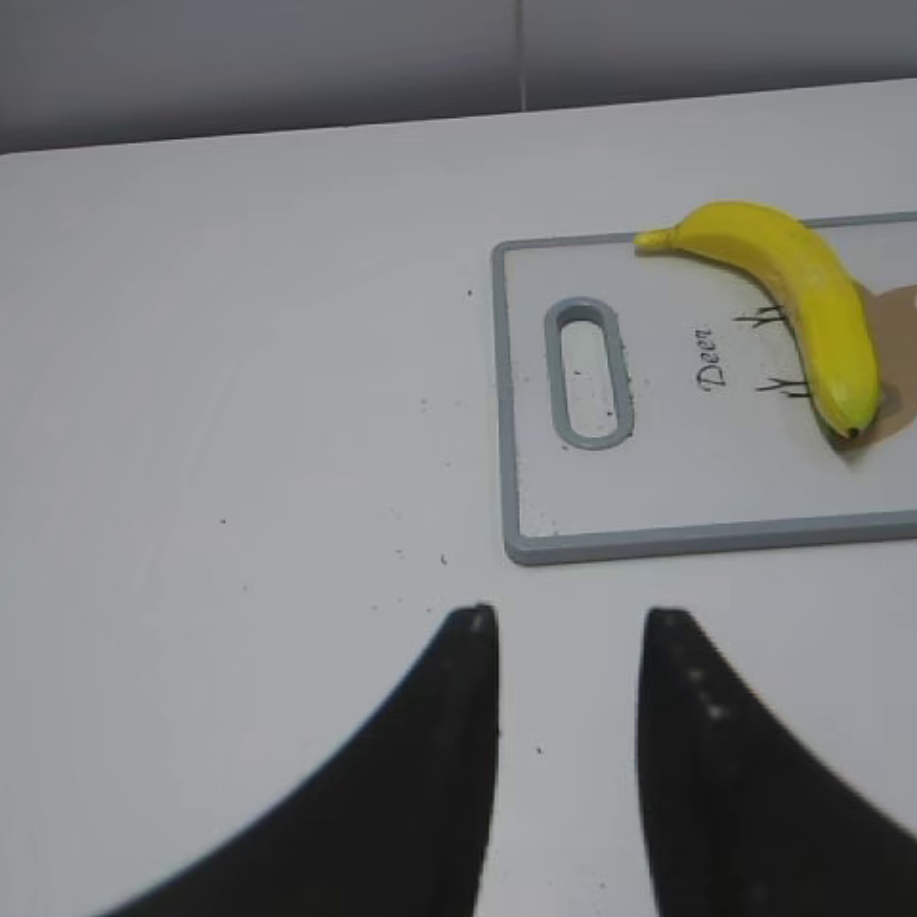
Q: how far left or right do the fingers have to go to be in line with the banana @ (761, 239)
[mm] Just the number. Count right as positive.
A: 108
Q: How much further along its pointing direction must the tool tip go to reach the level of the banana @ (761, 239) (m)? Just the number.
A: 0.406
